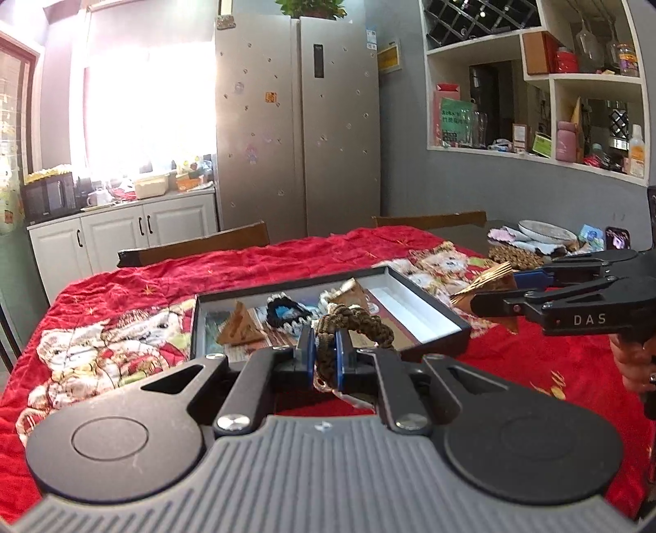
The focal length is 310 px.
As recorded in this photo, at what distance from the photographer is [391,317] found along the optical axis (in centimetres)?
42.6

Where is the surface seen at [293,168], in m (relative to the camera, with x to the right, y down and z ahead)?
(-0.161, -0.471, 1.516)

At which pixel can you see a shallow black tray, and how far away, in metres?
(461, 328), 0.344 metres

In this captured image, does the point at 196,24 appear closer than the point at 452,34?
No

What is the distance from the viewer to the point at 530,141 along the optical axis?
3.216 ft

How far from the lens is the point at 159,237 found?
1.667 metres

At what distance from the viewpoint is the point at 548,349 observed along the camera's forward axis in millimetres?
320

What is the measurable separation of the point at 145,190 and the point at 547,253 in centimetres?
204.3

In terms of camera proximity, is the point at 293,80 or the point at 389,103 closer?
the point at 293,80

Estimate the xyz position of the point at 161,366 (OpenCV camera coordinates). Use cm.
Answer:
(-20.2, 13.2, 32.5)

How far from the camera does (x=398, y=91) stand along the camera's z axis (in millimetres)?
1498

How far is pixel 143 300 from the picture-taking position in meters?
0.480

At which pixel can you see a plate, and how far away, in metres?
(547, 232), 0.767 metres

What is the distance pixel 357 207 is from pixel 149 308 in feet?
4.603

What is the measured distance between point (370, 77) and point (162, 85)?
148.2cm

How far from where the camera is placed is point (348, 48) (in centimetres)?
139.4

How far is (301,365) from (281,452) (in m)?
0.052

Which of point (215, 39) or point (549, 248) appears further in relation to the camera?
point (215, 39)

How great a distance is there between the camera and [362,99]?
1.530 meters
